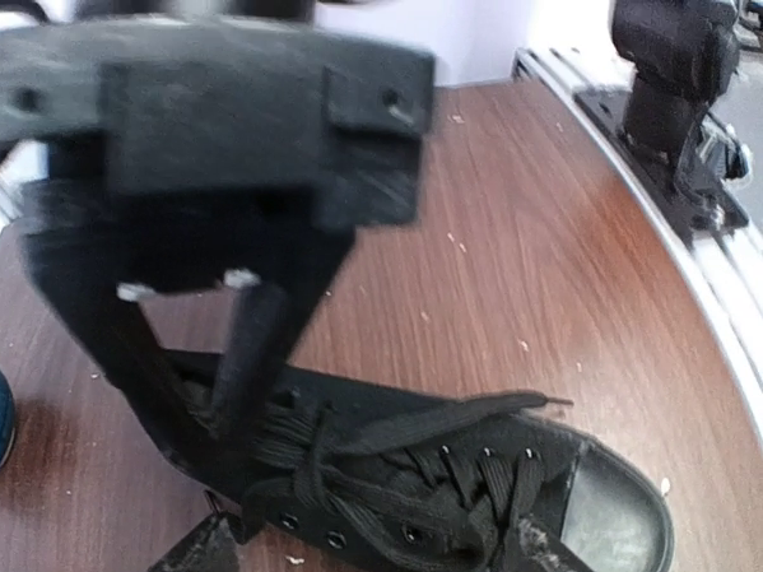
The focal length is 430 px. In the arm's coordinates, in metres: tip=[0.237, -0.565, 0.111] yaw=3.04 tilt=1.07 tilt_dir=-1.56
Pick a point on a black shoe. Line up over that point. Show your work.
Black shoe: at (413, 487)
Spot straight below the gripper: (400, 556)
Offset right in the picture ≈ 0.006 m
Offset up in the picture ≈ 0.024 m
Picture right, in the arm's axes = (cos(yaw), sin(yaw)) = (cos(3.04), sin(3.04)) = (-0.995, 0.101)
Picture up, in the arm's axes = (-sin(yaw), cos(yaw)) = (-0.101, -0.995)
Move = offset right × picture right + offset up × picture up = 0.006 × (-0.995, 0.101) + 0.024 × (-0.101, -0.995) = (-0.008, -0.023) m
New position = tip + move = (0.237, -0.565) + (-0.008, -0.023) = (0.229, -0.588) m
Length of the move = √((-0.008)² + (-0.023)²) = 0.024 m
Lined up already (within 0.02 m)? 0.024 ≥ 0.02, so no
